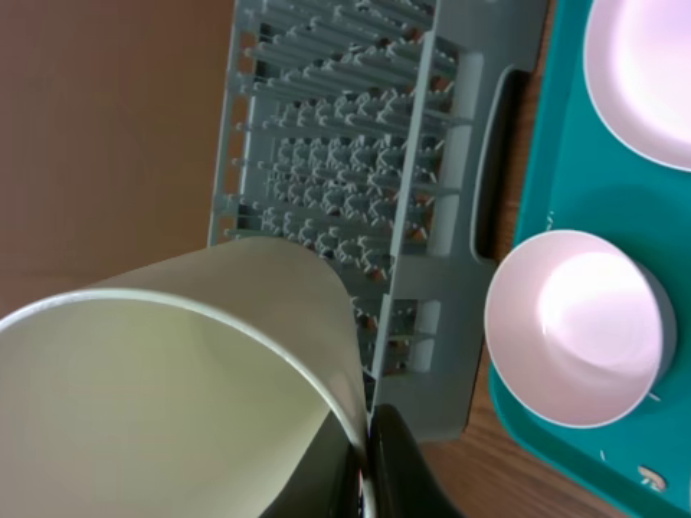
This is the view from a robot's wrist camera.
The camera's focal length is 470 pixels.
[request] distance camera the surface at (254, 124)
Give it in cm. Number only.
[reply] 72.6
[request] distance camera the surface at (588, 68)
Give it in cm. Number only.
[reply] 30.1
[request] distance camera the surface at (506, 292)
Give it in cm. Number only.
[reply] 33.0
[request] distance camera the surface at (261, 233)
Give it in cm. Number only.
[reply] 74.6
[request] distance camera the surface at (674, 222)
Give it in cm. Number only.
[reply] 27.1
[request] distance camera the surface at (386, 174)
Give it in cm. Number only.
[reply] 47.5
